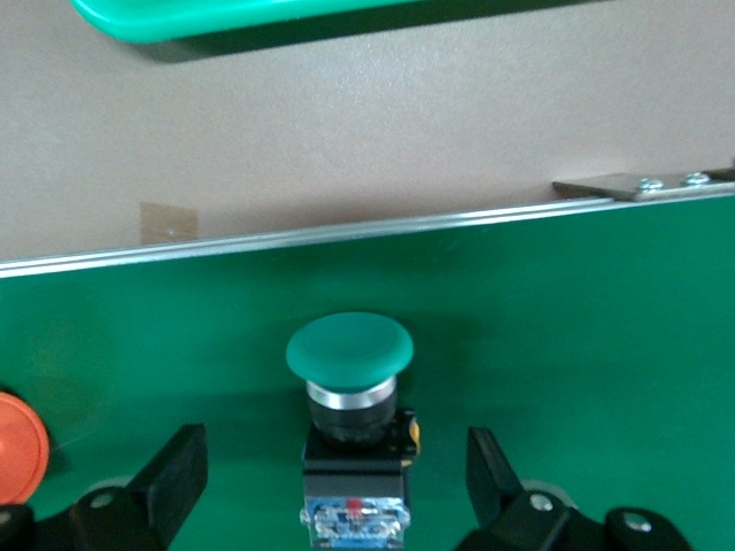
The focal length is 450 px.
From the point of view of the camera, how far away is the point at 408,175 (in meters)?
0.21

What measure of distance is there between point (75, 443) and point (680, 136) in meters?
0.29

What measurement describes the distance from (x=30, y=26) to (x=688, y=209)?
27.4 cm

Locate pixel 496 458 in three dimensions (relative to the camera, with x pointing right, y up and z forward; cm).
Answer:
(3.6, -5.1, 12.5)

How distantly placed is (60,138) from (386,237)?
0.574 feet

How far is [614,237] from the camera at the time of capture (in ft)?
0.47

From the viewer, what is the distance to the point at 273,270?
0.15 m

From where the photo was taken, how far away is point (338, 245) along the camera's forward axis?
14.7 cm

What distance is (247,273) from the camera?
0.15 m

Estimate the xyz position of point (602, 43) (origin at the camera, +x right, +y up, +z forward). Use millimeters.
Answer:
(99, 101, 189)

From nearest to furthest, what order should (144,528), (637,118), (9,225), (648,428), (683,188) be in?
(144,528) → (683,188) → (648,428) → (637,118) → (9,225)

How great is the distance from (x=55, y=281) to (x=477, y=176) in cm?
17.5

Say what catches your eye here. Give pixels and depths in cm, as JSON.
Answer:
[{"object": "green-capped button", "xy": [350, 379], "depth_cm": 13.4}]

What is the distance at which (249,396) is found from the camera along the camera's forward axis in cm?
16.4

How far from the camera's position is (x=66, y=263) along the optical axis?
15.6 cm

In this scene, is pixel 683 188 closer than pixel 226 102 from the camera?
Yes

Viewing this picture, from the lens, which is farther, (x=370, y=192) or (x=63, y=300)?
(x=370, y=192)

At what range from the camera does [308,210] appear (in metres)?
0.21
